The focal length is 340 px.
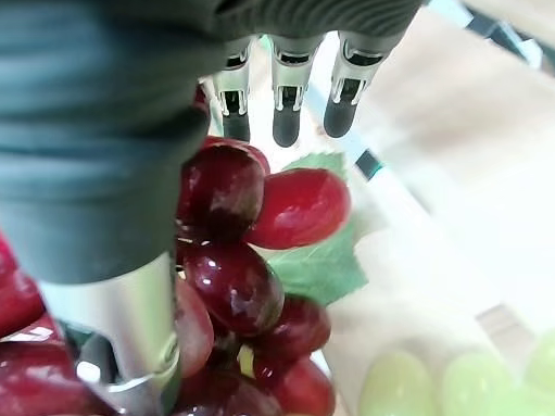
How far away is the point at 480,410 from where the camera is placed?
12.6cm

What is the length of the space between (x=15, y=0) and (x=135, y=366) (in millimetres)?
68

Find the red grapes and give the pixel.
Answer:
(234, 281)

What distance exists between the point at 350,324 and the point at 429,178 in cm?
8.9

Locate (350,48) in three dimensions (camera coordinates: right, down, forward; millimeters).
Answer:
(24, -54, 123)

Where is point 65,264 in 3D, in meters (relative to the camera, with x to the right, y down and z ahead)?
(-0.037, 0.010, 0.057)

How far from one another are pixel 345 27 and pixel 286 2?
2.3cm

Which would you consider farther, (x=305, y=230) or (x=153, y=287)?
(x=305, y=230)

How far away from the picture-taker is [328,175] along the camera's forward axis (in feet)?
0.414

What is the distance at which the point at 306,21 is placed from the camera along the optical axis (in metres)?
0.083

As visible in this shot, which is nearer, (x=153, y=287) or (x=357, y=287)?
(x=153, y=287)

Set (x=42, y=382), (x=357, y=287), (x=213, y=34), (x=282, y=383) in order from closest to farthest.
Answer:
(x=213, y=34) → (x=42, y=382) → (x=282, y=383) → (x=357, y=287)

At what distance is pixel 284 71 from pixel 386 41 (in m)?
0.050

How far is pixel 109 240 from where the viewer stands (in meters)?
0.056

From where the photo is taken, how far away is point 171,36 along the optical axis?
0.048m

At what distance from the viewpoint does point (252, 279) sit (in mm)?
106

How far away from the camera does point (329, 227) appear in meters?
0.126

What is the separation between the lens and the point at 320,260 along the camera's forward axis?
0.173 m
